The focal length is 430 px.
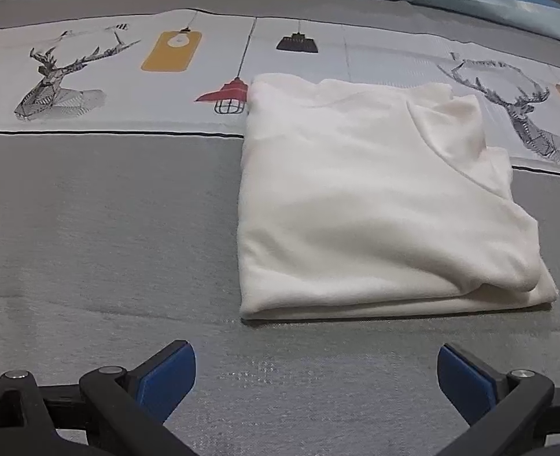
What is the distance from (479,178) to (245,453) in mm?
277

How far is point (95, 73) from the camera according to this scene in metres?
0.501

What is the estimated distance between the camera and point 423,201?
1.038 feet

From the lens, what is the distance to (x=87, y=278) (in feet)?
1.002

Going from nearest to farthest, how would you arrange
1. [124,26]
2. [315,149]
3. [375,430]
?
[375,430] < [315,149] < [124,26]

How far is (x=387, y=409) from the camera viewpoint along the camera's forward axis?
25.1 centimetres

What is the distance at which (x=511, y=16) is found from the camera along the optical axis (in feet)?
2.360

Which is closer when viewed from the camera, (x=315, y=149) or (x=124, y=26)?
(x=315, y=149)

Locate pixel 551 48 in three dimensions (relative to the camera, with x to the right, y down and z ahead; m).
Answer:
(0.531, -0.368, 0.686)

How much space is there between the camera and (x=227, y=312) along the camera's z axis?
0.295 meters

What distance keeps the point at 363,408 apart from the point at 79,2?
818 millimetres

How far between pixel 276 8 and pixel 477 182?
49.6 cm

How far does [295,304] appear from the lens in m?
0.283

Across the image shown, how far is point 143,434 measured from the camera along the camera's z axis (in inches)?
2.79

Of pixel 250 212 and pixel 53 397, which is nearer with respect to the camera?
pixel 53 397

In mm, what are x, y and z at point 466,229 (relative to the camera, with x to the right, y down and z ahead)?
(138, 0, 300)

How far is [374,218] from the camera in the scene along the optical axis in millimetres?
302

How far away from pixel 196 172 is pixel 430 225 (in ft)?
0.681

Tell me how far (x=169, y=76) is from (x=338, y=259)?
0.337m

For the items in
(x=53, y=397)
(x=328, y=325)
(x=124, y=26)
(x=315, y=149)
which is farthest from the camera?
(x=124, y=26)

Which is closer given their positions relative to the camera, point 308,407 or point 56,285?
point 308,407

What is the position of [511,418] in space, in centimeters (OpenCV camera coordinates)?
(4.5, 3.7, 7.0)

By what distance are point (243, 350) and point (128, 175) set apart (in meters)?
0.200
